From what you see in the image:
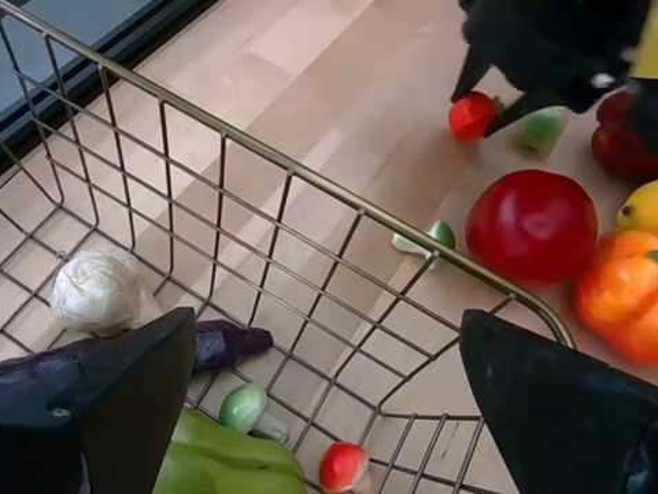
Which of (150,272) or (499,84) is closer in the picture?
(150,272)

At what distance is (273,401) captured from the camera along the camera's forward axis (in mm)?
241

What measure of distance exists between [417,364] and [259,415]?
99 mm

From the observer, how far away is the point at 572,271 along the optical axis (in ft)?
0.858

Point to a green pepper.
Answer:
(232,460)

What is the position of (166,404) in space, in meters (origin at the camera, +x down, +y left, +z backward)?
(0.031, 0.032, -0.084)

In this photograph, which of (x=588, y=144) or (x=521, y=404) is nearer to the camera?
(x=521, y=404)

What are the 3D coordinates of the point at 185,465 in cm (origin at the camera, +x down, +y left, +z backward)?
(8.9, 5.8, -17.3)

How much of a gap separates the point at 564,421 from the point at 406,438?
18.5cm

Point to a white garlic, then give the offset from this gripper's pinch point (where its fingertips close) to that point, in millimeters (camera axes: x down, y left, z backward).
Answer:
(100, 290), offset (1, 113, -99)

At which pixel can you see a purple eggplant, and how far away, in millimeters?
(218, 342), 222 millimeters

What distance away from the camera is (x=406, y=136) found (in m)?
0.332

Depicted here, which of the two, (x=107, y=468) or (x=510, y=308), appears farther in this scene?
(x=510, y=308)

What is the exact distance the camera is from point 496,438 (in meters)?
0.095

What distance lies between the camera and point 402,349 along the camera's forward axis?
0.869 feet

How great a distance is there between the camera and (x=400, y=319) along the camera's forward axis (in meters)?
0.273

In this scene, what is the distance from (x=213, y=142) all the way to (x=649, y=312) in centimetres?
27.5

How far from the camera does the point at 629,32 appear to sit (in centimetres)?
20.2

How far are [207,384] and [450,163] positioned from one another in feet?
0.732

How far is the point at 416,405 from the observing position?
0.253m
